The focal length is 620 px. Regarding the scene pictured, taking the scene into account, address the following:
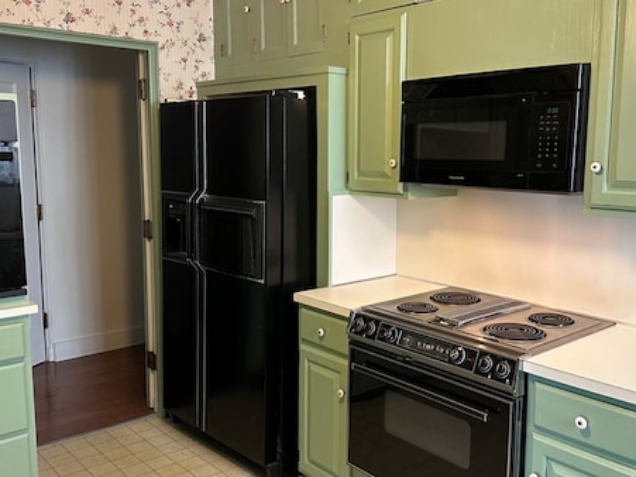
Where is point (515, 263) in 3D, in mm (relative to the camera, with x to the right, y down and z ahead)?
(833, 104, 2576)

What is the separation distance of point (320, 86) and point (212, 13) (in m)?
1.35

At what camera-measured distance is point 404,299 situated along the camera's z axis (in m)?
2.60

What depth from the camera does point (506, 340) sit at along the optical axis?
2.01m

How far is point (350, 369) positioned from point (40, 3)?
7.70ft

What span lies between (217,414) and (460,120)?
6.24 ft

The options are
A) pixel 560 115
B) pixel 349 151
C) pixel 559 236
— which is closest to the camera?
pixel 560 115

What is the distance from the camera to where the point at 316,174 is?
9.54 ft

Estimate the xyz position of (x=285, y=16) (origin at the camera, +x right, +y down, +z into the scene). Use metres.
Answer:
(-0.17, -1.16, 3.28)

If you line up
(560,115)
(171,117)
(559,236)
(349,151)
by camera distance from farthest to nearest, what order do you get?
(171,117) > (349,151) > (559,236) > (560,115)

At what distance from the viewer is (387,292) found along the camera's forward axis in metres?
2.78

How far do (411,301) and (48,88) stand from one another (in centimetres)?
331

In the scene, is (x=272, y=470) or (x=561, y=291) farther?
(x=272, y=470)

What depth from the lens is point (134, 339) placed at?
5.15 meters

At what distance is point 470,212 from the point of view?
2731 mm

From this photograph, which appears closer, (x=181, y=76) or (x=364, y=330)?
(x=364, y=330)

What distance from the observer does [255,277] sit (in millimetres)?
2873

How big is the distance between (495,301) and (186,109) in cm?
181

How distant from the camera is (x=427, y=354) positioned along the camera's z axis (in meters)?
2.15

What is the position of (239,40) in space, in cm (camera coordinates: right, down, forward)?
(-45, -114, 362)

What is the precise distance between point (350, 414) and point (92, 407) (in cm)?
207

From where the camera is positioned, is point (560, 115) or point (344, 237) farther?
point (344, 237)

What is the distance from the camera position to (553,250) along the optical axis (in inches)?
95.7
